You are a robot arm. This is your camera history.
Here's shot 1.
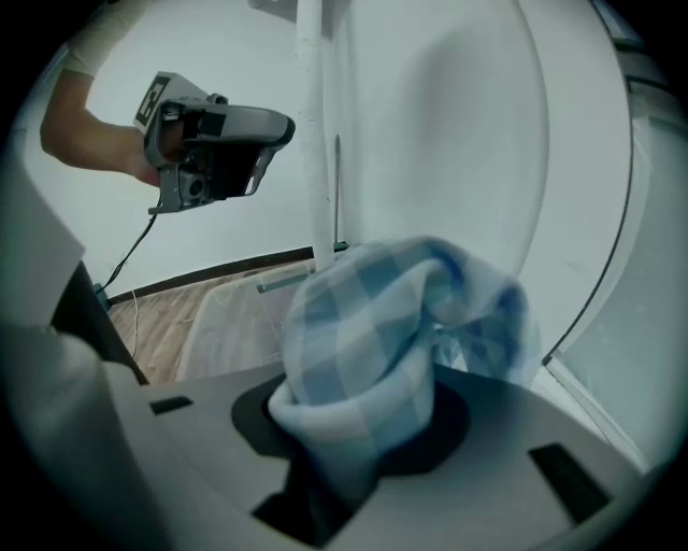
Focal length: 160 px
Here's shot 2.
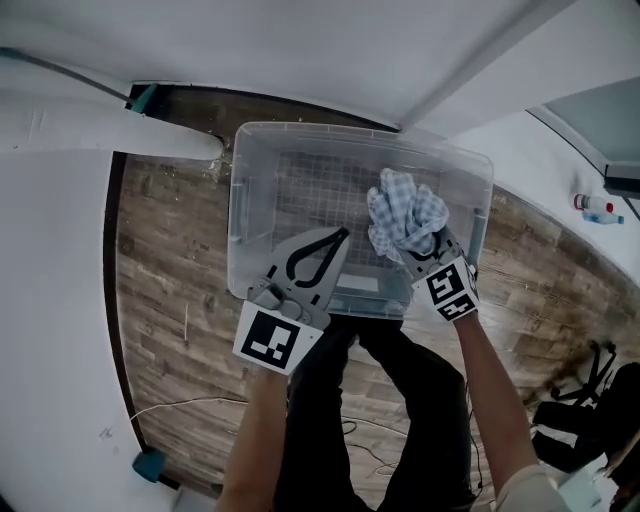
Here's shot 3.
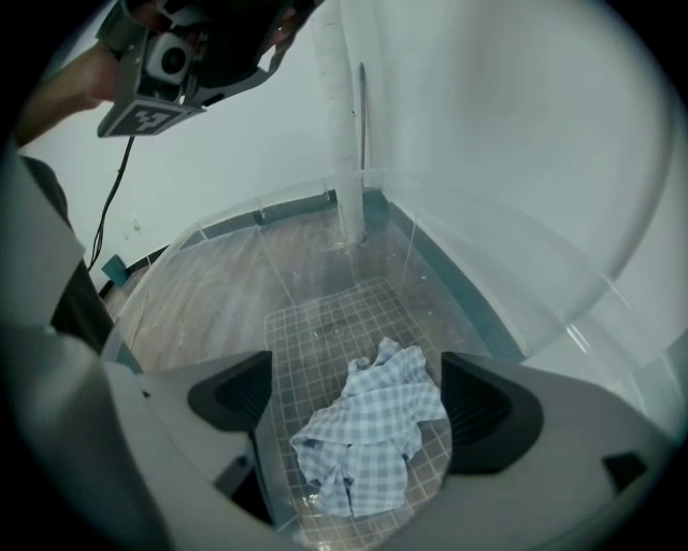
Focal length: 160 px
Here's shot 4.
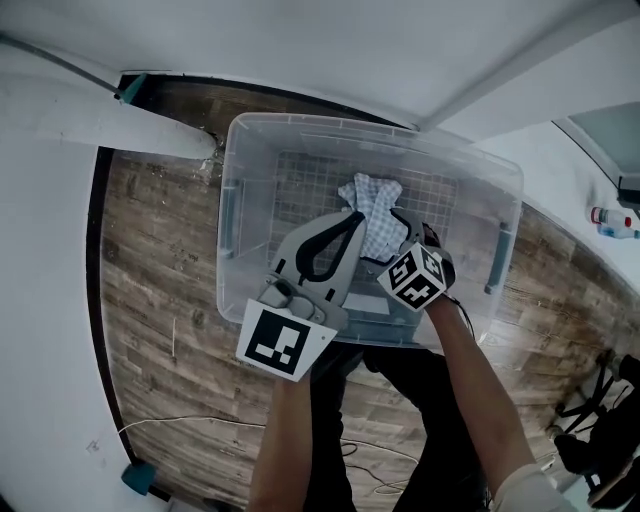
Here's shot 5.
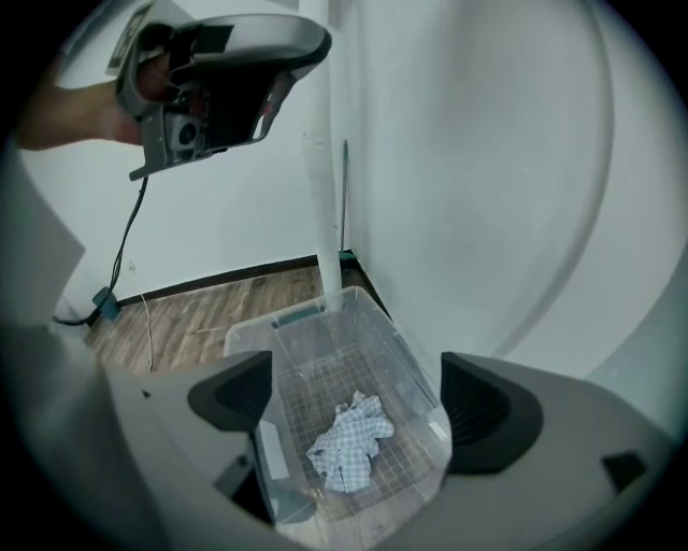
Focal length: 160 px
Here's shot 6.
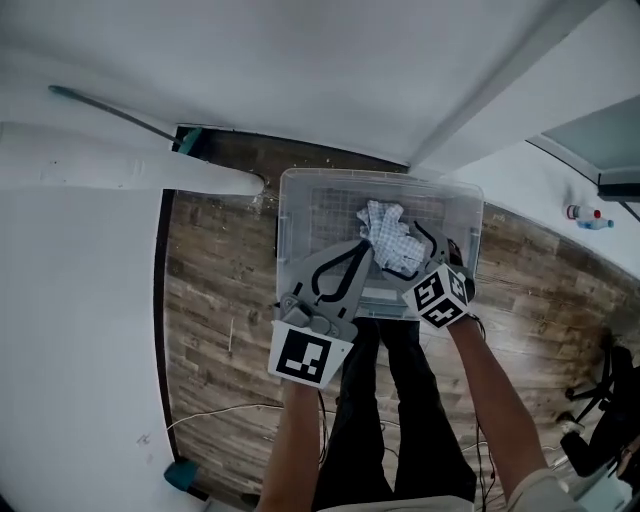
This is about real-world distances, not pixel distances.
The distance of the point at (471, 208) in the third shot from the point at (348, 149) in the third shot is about 35.1 cm.
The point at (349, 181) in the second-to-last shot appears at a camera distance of 83.6 cm.
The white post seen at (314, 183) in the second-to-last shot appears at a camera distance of 44.8 cm.
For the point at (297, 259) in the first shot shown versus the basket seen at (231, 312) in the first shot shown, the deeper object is the point at (297, 259) in the first shot shown.
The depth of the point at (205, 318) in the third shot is 43.0 cm.
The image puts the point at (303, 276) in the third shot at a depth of 49.6 cm.
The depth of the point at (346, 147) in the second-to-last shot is 75.4 cm.
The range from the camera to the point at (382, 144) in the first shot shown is 42.8 cm.
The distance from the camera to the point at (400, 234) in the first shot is 47.3 cm.
